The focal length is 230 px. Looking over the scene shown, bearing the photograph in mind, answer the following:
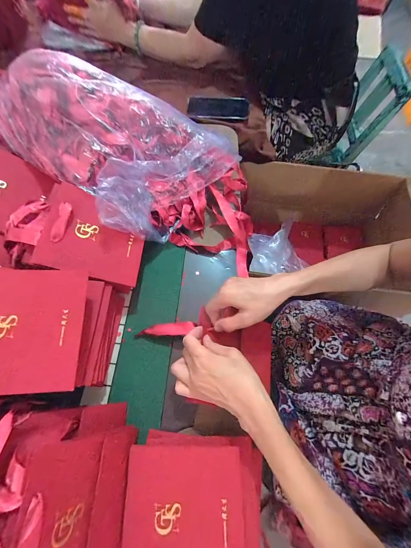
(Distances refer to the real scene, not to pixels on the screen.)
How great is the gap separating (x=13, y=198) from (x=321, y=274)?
511mm

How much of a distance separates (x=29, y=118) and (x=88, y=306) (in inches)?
12.21

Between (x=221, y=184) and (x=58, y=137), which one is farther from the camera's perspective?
(x=221, y=184)

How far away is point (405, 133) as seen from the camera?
1.268m

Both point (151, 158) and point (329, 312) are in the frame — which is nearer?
point (151, 158)

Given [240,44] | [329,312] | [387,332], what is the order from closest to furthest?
[387,332], [329,312], [240,44]

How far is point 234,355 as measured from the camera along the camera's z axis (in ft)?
0.989

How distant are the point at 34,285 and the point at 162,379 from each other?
0.735 ft

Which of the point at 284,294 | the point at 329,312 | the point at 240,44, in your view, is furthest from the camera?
the point at 240,44

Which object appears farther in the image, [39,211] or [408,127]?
[408,127]

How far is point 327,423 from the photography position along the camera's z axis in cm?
36.3

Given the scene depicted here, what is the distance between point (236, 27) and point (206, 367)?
73.8cm

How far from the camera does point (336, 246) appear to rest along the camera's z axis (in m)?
0.825

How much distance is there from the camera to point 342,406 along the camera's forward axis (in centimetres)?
35.3

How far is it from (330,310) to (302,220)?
1.521ft

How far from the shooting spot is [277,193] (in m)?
0.760

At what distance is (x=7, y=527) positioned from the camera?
0.202 m

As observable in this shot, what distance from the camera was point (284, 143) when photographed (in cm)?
73.4

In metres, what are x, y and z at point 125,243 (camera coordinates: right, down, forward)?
(-0.134, -0.051, 0.383)

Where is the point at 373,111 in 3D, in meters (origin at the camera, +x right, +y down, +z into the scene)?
(0.568, -0.548, 0.771)

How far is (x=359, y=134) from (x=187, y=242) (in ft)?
2.643

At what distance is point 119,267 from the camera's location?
14.24 inches

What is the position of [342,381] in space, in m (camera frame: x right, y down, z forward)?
(0.224, 0.176, 0.374)
